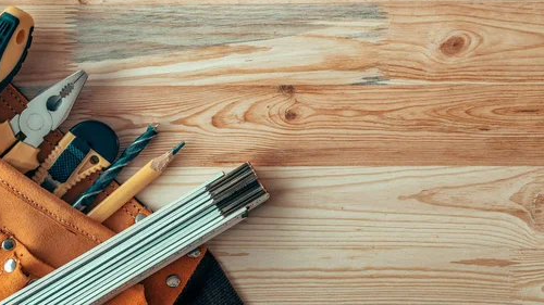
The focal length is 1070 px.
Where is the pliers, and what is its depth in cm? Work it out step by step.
Pixel: (34, 123)
Edges: (0, 156), (87, 74)
Size in pixels = sqrt((87 - 0)^2 + (156 - 74)^2) = 120 px
Actual size: about 9.5 cm
Distance from the camera = focal length * actual size / size in pixels = 1070 * 9.5 / 120 = 84.7 cm
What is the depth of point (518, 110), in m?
0.874
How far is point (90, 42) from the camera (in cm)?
87.9
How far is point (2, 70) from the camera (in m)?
0.828
